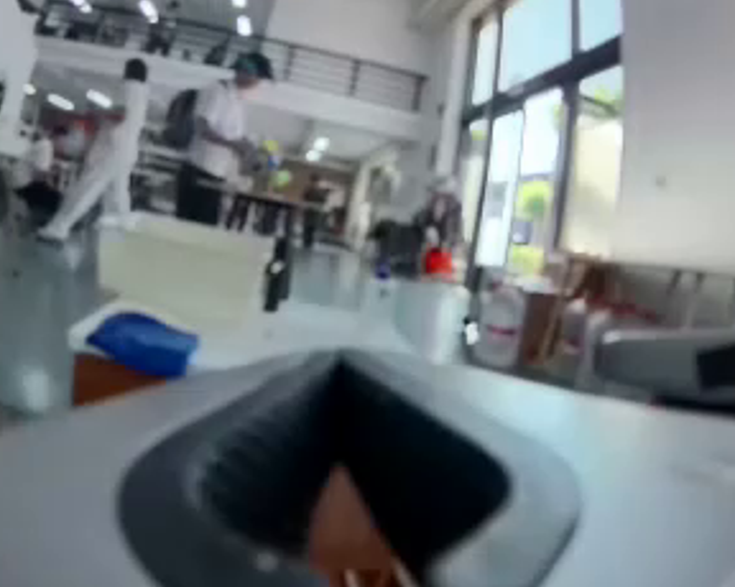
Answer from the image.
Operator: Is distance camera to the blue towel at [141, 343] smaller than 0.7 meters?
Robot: Yes
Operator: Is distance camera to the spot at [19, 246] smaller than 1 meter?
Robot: No
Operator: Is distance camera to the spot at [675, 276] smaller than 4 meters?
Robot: Yes
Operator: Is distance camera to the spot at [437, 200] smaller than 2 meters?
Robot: No
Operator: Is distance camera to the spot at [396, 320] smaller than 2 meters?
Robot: No
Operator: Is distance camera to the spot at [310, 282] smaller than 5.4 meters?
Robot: Yes
